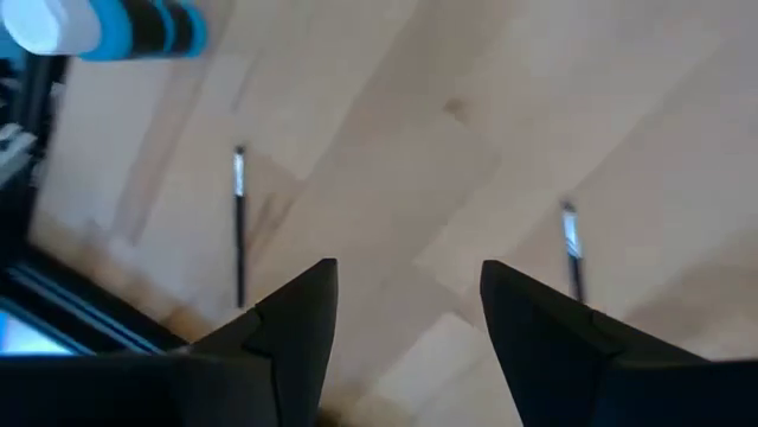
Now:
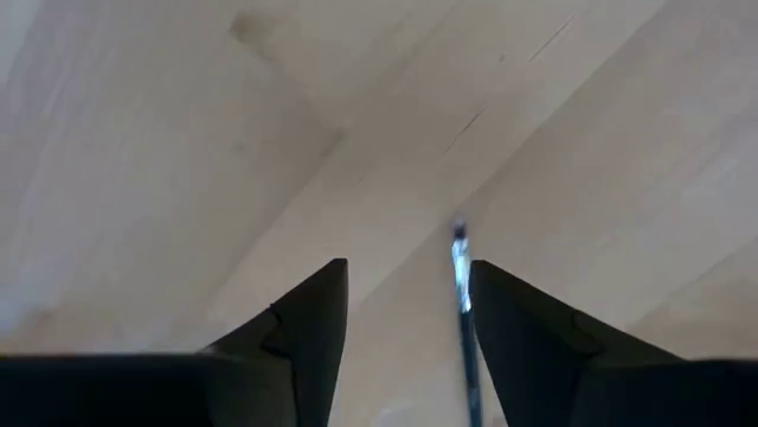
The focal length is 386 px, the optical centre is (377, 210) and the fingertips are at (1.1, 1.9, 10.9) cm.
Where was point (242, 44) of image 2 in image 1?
[454, 117]
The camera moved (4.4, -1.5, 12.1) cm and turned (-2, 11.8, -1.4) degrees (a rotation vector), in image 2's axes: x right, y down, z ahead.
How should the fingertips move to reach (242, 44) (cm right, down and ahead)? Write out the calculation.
Match in image 1: (454, 117)
Lens distortion: small
Corrected for the turn = (454, 117) rotated by (2, -11.8, 1.4) degrees = (376, 106)
Disparity in x = 376 - 242 = 134 px
Pixels from centre = 376 - 377 = -1 px
Depth = (focal length · move right - pixels from centre · move ahead) / disparity = (386 · 4.4 - (-1) · 12.1) / 134 = (1698.4 - (-12.1)) / 134 = 1710.5 / 134 = 12.8 cm
Right of the camera = (x - centre x) · depth / focal length = (242 - 377) · 12.8 / 386 = -4.5 cm
Down from the camera = (y - centre y) · depth / focal length = (44 - 210) · 12.8 / 386 = -5.5 cm
Offset = (right, down, depth) - fingertips = (-4.5, -5.5, 12.8) - (1.1, 1.9, 10.9) = (-5.6, -7.4, 1.9) cm
Would the fingertips close on that exact spot? no
